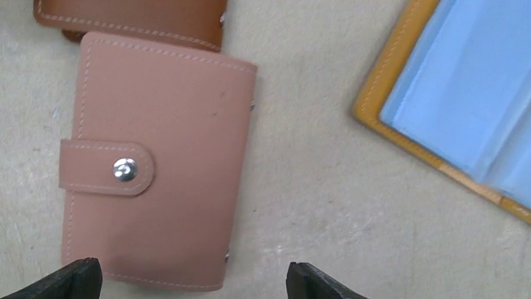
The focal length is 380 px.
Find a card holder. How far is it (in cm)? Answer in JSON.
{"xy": [177, 20], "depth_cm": 15.6}
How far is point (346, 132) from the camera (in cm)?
19.1
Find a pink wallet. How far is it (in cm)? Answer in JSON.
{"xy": [154, 149], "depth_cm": 16.0}
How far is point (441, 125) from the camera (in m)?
0.185
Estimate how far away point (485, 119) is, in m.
0.188
